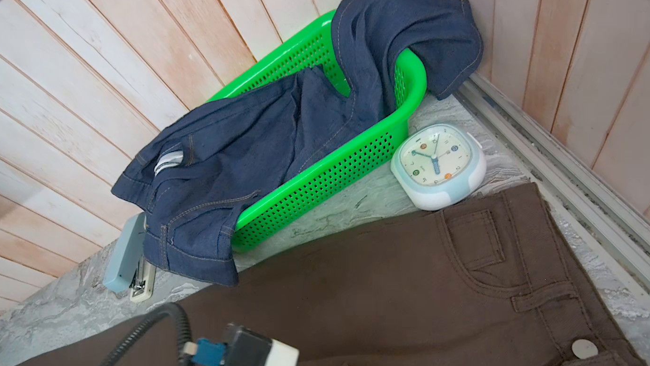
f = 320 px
### To bring the green basket at pixel (x=305, y=51) to the clock at pixel (x=437, y=161), is the motion to the right or to the left in the image?
(A) right
(B) left
A

### The green basket at pixel (x=305, y=51) remains still. In the picture, must the clock at pixel (x=437, y=161) travel down or up to get to it?
(A) down
(B) up
B

### As the image shows it, is the green basket at pixel (x=305, y=51) left or right of the pale button at pixel (x=585, y=348)?
(A) right
(B) left
B

### Does sliding the pale button at pixel (x=585, y=348) across to the green basket at pixel (x=305, y=51) bring it closer to the camera or take it farther from the camera?
(A) farther
(B) closer
A

### Does the clock at pixel (x=437, y=161) measure over 18 centimeters across?
(A) Yes
(B) No
B

### If the pale button at pixel (x=585, y=348) is the reference, is the clock at pixel (x=437, y=161) farther from the camera or closer?
(A) farther
(B) closer
A

